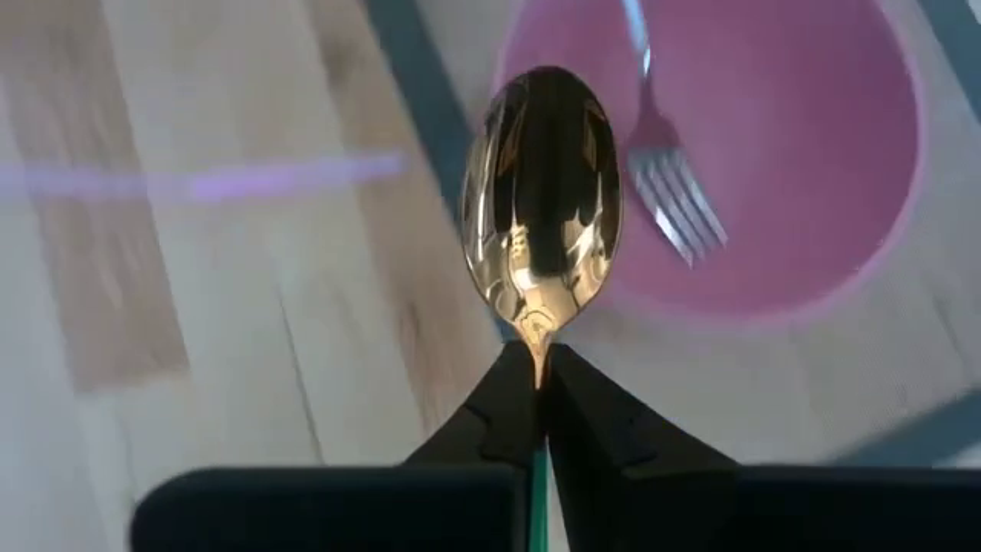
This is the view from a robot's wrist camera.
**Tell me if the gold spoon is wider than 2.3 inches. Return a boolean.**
False

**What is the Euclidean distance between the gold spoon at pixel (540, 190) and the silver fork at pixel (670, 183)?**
Roughly 5.6 inches

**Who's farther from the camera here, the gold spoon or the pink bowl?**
The pink bowl

